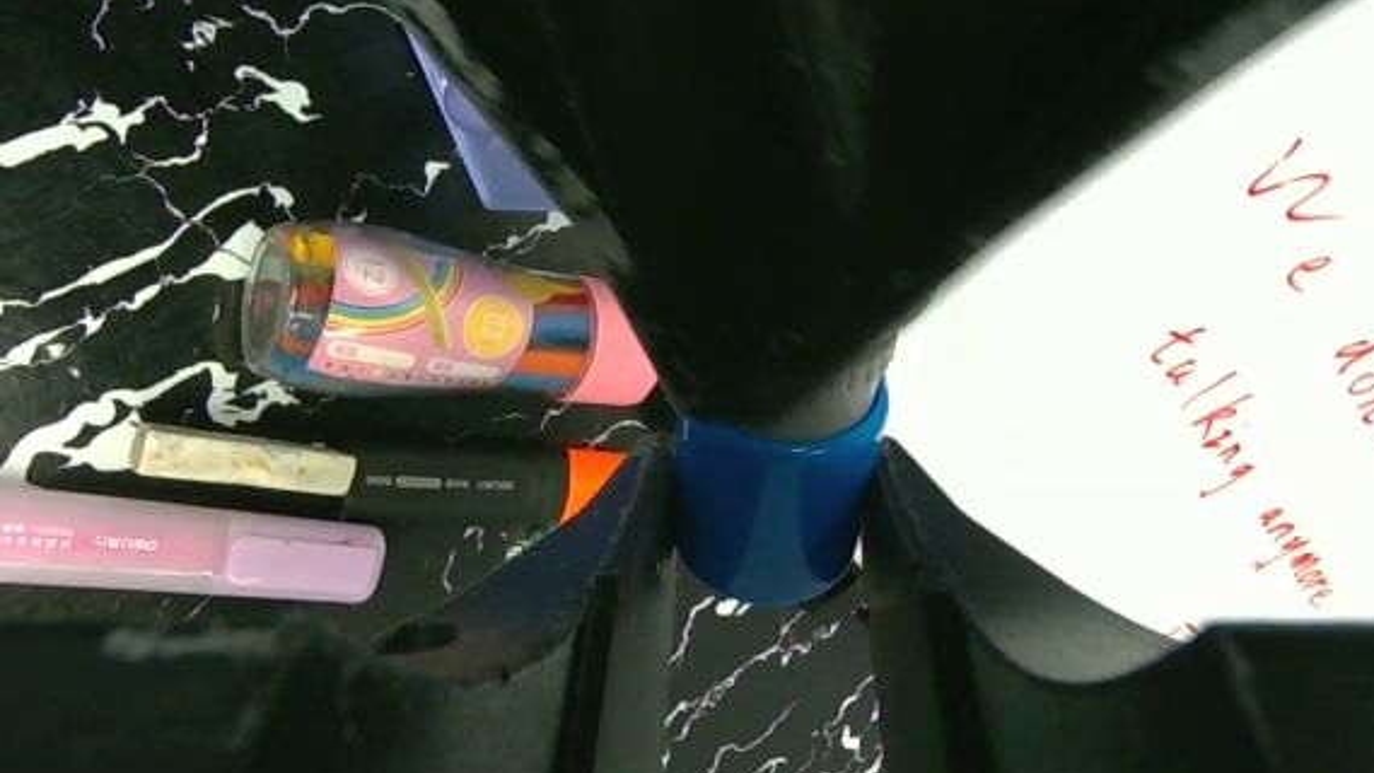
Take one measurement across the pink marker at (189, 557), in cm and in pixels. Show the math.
True size ≈ 2.4 cm
Endpoints: (187, 592), (193, 505)
Size in the image = √((193 - 187)² + (592 - 505)²) = 87 px
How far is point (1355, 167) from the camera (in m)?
0.34
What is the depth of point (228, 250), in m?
0.27
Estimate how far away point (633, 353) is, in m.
0.32
